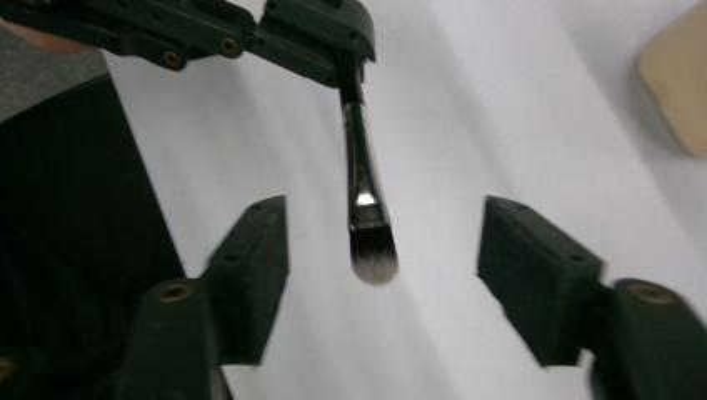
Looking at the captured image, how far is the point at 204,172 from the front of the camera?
225mm

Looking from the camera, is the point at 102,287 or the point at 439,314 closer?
the point at 439,314

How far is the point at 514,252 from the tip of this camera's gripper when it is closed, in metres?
0.041

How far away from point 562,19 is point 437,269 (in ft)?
0.583

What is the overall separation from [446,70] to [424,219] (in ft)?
0.310

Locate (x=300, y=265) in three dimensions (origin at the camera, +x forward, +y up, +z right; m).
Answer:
(0.215, -0.039, -0.031)

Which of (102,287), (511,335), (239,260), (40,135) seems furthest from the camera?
(40,135)

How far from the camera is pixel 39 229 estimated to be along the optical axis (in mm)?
298

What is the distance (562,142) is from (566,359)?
182 millimetres

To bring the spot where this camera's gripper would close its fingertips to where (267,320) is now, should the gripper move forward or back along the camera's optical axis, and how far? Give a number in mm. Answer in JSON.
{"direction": "back", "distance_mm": 32}

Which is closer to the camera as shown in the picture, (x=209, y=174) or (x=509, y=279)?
(x=509, y=279)

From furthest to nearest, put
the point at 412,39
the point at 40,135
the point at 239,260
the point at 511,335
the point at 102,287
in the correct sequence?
the point at 40,135 → the point at 102,287 → the point at 412,39 → the point at 511,335 → the point at 239,260

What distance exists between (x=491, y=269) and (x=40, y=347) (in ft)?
1.127

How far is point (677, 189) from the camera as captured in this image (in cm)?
21.3

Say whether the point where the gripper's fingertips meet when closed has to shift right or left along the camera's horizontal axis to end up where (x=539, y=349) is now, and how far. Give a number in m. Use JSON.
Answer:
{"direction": "right", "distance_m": 0.031}

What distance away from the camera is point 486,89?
225 mm

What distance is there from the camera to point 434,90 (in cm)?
22.6

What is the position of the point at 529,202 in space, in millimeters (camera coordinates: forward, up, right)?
(215, -2, 105)

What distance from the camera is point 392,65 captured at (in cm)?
22.9

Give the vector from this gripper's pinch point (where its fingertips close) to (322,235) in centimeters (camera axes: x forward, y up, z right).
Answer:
(10.4, -1.5, -2.7)

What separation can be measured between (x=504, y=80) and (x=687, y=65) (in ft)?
0.288

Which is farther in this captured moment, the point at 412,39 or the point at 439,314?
the point at 412,39

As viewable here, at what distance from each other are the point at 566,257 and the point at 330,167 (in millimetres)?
165

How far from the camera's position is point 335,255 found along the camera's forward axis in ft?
0.706

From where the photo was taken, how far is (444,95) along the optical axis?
0.738ft

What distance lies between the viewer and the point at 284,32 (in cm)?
12.2

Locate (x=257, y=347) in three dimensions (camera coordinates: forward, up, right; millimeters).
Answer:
(74, -30, -20)
